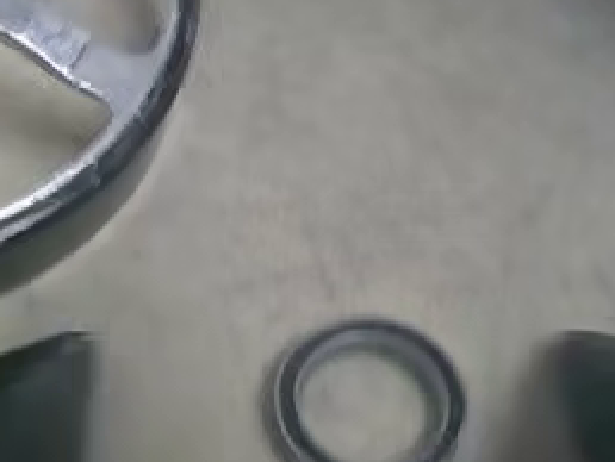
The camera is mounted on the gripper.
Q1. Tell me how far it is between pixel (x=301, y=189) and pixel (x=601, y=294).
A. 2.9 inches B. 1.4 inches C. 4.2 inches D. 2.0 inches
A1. B

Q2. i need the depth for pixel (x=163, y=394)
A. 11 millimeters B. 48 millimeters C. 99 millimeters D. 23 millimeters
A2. C

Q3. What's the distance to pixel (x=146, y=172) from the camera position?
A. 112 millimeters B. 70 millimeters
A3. A

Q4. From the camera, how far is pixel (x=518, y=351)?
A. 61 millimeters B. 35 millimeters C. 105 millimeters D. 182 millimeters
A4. C

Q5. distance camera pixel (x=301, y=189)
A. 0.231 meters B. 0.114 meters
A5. B

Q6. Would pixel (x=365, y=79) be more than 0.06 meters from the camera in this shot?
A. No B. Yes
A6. B

